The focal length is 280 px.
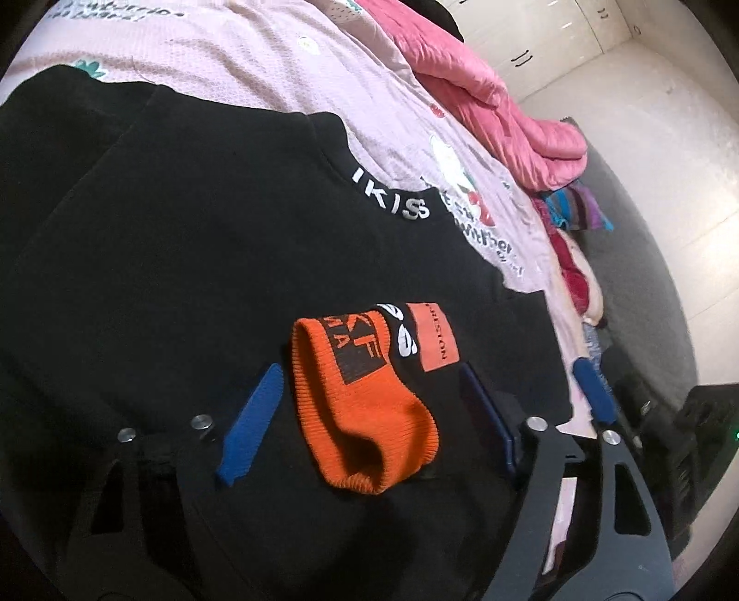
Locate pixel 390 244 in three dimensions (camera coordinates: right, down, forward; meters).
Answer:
(0.015, -0.034, 0.191)

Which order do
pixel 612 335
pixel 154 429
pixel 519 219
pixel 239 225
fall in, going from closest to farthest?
1. pixel 154 429
2. pixel 239 225
3. pixel 519 219
4. pixel 612 335

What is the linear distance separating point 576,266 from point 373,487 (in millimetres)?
1267

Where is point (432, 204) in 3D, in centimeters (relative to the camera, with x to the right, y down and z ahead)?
(6.0, -8.5, 25.6)

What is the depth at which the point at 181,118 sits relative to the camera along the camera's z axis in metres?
0.10

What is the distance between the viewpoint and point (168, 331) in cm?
7.8

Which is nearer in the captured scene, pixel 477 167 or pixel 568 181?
pixel 477 167

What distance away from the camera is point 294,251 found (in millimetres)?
130

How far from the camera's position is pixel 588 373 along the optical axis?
158mm

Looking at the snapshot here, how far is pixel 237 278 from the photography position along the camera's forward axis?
105 mm

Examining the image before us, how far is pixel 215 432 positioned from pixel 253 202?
101 millimetres

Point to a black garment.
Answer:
(184, 254)

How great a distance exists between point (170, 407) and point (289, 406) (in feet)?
0.16

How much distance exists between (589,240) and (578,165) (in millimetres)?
428

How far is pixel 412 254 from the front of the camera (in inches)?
8.08

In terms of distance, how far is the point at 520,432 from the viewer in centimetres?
6.6

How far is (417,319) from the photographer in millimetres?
168

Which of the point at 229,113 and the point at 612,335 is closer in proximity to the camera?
the point at 229,113
